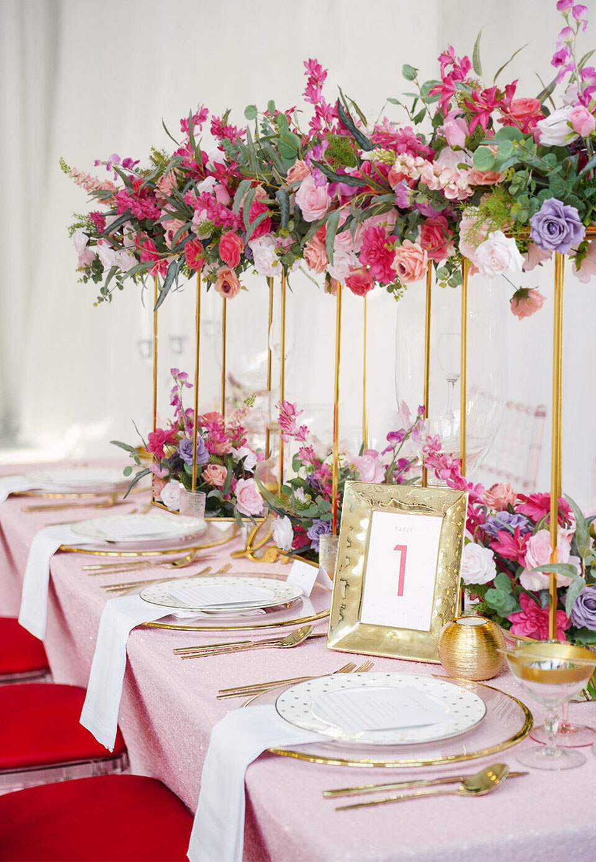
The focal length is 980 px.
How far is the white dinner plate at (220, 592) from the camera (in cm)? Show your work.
Edge pixels: (139, 594), (302, 594)
Physical size: about 26.6 cm
Size in pixels = 302 - 139 = 163 px
Distance from the camera = focal length * physical size / size in pixels = 980 * 26.6 / 163 = 159.9 cm
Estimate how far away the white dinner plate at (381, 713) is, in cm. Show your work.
Edge pixels: (276, 708), (486, 709)
Physical size: about 23.1 cm
Size in pixels = sqrt((486 - 276)^2 + (709 - 708)^2) = 210 px
Distance from the camera = focal length * physical size / size in pixels = 980 * 23.1 / 210 = 107.8 cm
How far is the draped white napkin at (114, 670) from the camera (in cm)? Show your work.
Edge pixels: (140, 597), (85, 729)
Physical size: about 21.3 cm
Size in pixels = sqrt((140 - 85)^2 + (729 - 597)^2) = 143 px
Distance from the camera = focal length * physical size / size in pixels = 980 * 21.3 / 143 = 146.0 cm
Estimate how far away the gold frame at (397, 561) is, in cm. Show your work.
Edge pixels: (406, 485), (390, 658)
Physical size: about 23.9 cm
Size in pixels = sqrt((406 - 390)^2 + (658 - 485)^2) = 174 px
Distance from the camera = focal length * physical size / size in pixels = 980 * 23.9 / 174 = 134.6 cm
